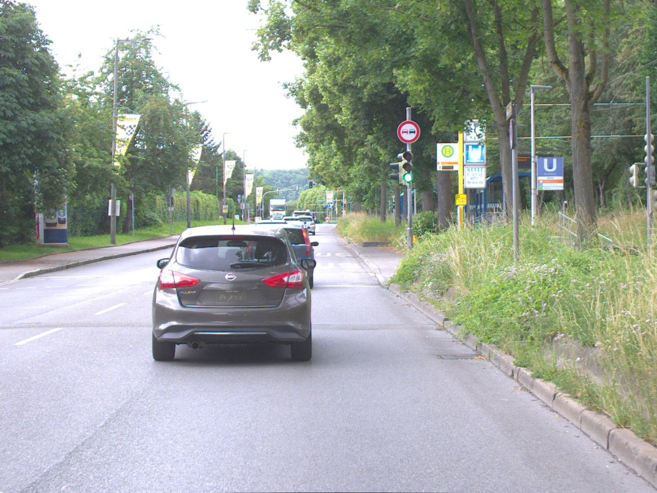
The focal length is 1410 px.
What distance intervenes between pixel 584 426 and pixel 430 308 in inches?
563

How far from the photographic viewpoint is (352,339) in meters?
19.0

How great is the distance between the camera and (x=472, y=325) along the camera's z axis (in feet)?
63.0

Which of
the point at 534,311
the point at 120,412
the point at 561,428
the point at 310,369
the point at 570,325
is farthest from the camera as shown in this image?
the point at 534,311

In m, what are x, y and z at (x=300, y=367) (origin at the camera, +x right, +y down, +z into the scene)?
(-0.30, 1.30, 15.21)

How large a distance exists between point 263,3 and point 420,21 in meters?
3.45

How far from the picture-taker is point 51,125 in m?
47.5

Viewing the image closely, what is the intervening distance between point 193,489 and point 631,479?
2.65m

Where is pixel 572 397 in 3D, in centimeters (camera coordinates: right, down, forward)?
(196, 120, 1130)

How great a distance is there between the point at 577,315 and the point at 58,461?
6195mm

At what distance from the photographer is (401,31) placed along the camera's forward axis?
1194 inches

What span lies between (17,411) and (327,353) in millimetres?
5877

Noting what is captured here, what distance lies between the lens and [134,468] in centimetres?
889

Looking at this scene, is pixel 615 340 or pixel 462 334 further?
pixel 462 334

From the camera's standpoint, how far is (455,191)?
55.0 metres

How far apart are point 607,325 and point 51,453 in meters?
5.53

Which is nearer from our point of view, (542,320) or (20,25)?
(542,320)

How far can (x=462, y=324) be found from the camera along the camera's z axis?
65.0 feet

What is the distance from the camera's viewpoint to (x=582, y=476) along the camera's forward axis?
28.0ft

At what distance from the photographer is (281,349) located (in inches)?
609

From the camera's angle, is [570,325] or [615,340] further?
[570,325]

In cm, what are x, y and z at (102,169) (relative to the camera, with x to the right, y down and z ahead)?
(-1083, -365, 6725)

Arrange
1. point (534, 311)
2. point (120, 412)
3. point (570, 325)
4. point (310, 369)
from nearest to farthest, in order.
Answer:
point (120, 412), point (570, 325), point (310, 369), point (534, 311)
